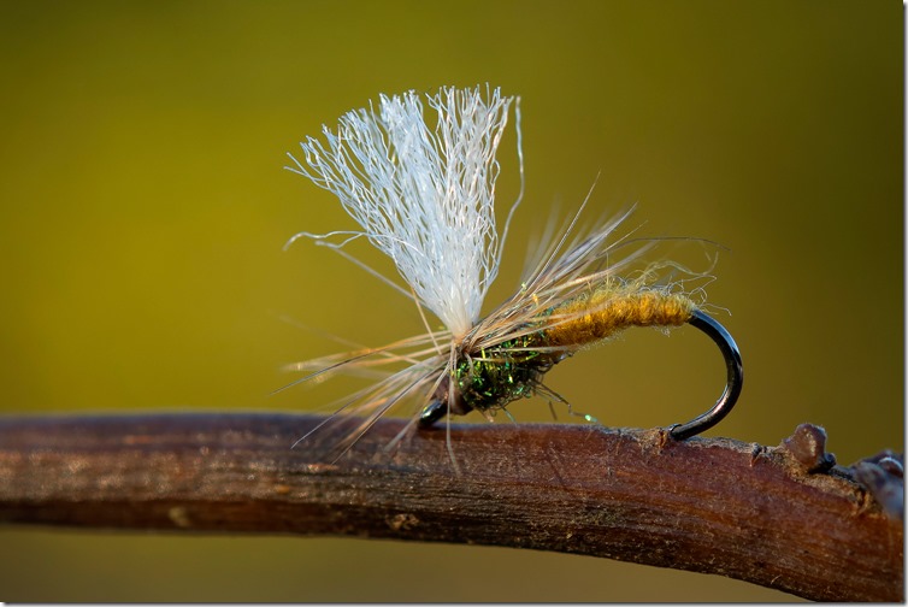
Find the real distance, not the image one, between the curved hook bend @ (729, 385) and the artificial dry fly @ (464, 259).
0.4 inches

